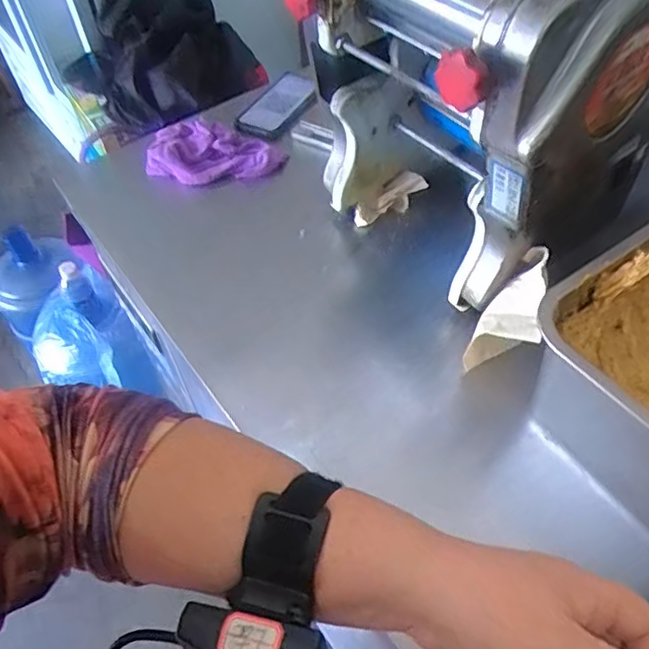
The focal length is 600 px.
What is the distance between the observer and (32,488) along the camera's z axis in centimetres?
27.6

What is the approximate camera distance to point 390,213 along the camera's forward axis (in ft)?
2.751

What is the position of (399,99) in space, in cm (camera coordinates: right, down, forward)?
(9.2, -27.9, 74.6)

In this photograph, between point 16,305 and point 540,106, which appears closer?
point 540,106

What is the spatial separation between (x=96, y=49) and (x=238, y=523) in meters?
1.189

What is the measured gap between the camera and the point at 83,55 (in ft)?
4.068

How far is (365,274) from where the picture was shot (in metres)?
0.824

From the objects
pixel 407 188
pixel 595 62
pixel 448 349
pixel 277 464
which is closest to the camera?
pixel 277 464

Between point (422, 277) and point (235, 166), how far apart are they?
1.119ft

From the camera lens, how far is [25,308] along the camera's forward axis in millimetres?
1349

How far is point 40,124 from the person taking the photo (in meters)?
2.045

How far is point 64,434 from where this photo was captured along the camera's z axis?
29.9cm

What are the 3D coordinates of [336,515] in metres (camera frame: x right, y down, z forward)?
(0.006, 0.091, 0.288)

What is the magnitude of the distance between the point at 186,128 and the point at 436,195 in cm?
40.5

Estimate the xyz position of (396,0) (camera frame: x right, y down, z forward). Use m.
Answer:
(0.077, -0.346, 0.643)

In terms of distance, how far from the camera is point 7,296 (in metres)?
1.342

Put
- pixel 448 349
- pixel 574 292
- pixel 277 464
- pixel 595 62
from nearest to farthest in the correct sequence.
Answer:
pixel 277 464
pixel 595 62
pixel 574 292
pixel 448 349

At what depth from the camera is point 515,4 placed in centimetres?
44.4

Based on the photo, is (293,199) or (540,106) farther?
(293,199)

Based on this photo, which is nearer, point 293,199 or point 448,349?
point 448,349

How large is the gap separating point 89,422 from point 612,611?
268mm

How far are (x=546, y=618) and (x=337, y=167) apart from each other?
2.079 ft

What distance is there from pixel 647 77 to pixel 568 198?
0.121 meters
